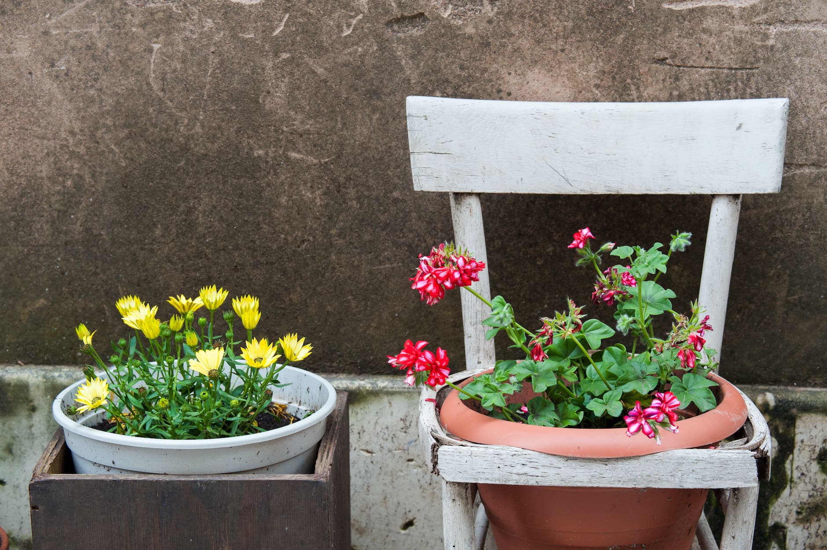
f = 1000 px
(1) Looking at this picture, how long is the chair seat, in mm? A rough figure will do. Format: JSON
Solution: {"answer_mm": 333}
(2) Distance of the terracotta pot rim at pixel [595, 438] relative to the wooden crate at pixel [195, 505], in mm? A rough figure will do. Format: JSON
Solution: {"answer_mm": 426}
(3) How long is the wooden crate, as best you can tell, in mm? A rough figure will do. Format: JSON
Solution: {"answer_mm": 337}
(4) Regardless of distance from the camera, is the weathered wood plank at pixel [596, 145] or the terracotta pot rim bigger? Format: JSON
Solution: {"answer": "weathered wood plank"}
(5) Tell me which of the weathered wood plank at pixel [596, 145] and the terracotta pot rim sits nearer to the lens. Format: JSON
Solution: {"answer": "terracotta pot rim"}
